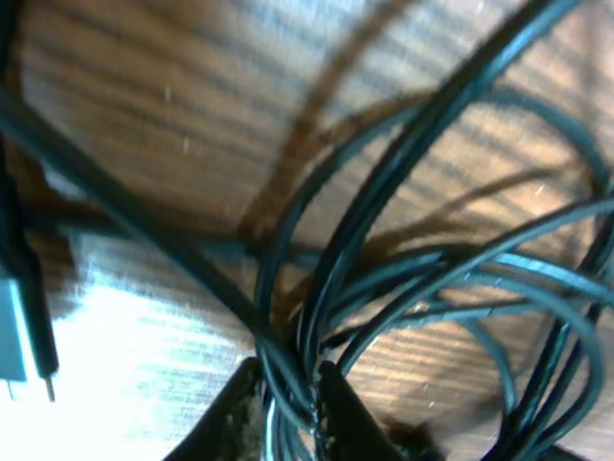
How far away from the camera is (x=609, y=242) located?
0.11 metres

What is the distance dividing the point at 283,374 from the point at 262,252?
31 mm

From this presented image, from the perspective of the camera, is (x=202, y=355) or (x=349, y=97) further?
(x=202, y=355)

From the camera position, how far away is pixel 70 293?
0.08 m

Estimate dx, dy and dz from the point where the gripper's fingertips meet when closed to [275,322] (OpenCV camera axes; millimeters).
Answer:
(-3, -12, 4)

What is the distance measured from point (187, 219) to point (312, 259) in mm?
29

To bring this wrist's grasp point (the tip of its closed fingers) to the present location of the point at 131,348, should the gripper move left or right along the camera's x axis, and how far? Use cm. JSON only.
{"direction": "left", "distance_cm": 3.6}

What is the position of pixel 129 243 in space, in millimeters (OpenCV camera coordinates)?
(-35, 3, 80)

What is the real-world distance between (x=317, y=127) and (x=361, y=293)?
1.63 inches

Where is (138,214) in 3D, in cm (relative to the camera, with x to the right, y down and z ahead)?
(-3.1, -0.3, 7.5)

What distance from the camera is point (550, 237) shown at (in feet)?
0.36

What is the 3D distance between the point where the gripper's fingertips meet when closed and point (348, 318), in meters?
0.02

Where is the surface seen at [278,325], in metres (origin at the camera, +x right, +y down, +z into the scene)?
(-0.007, 0.023, 0.100)

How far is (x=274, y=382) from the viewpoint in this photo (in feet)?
0.32

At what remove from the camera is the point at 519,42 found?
7.8 centimetres

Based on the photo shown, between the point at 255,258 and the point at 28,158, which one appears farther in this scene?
the point at 255,258

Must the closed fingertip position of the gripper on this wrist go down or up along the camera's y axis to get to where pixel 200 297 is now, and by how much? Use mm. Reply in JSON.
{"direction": "up", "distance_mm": 19}

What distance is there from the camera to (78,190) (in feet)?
0.24

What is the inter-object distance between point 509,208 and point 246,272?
6.4 centimetres

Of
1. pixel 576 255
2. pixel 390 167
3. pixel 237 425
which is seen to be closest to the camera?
pixel 237 425

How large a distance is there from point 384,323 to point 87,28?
84 millimetres

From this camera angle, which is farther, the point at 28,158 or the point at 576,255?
the point at 576,255

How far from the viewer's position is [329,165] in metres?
0.08

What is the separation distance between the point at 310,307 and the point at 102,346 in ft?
0.15

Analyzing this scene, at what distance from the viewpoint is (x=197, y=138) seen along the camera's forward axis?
0.239 feet

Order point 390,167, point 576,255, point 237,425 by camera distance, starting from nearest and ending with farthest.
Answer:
point 237,425
point 390,167
point 576,255

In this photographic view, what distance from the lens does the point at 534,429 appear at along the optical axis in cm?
14.2
